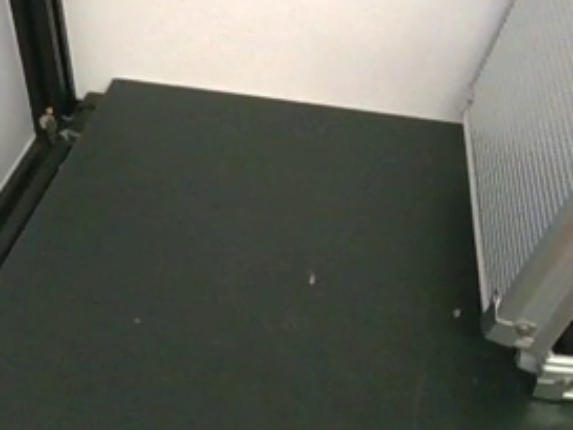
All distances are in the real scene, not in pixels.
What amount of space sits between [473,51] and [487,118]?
0.306 ft

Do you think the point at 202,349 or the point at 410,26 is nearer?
the point at 202,349

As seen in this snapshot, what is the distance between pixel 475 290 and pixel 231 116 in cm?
22.6

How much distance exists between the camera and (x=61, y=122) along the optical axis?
660 millimetres

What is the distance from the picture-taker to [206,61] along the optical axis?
0.629 metres

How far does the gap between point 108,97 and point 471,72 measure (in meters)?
0.266

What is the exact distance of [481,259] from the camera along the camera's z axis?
453mm

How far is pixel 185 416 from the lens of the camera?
1.378 ft

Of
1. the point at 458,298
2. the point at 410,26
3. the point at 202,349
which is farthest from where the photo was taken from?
the point at 410,26

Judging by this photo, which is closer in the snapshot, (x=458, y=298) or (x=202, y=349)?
(x=202, y=349)

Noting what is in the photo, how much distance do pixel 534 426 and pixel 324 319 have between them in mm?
124

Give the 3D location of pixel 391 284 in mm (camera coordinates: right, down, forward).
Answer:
(61, 42, 501)

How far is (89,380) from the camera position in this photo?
433 millimetres

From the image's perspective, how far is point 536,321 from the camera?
1.337 feet

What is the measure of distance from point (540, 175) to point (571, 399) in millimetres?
125

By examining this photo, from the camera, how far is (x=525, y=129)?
0.440 metres

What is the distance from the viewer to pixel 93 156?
22.80 inches

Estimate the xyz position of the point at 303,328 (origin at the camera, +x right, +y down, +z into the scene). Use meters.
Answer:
(0.009, 0.065, 0.470)

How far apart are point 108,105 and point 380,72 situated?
0.204m

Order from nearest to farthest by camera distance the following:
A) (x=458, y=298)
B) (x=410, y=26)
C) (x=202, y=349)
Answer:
1. (x=202, y=349)
2. (x=458, y=298)
3. (x=410, y=26)

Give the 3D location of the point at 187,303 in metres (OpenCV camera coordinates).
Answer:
(-0.058, 0.052, 0.480)

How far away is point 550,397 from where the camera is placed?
44.4cm
